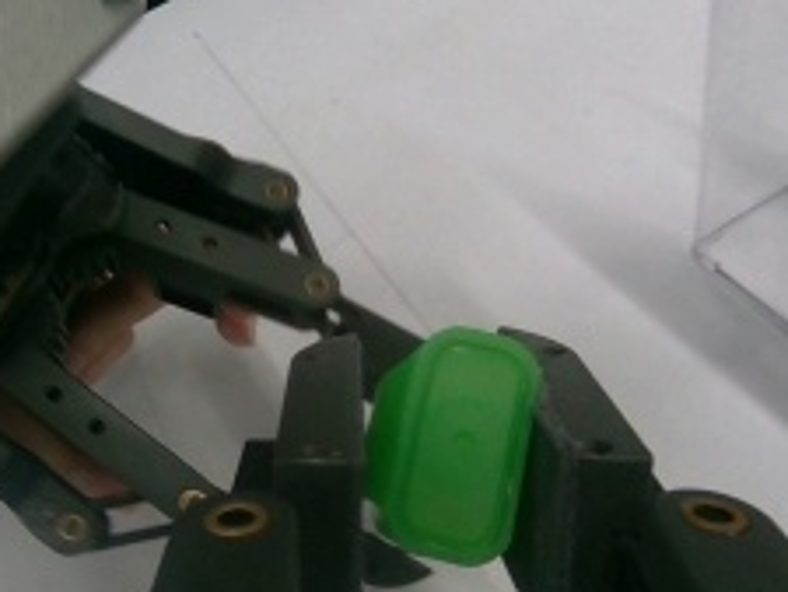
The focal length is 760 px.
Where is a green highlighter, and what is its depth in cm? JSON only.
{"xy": [457, 397], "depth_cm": 8.6}
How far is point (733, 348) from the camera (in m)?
0.214
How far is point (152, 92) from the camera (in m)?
0.386
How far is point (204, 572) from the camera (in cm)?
6.3
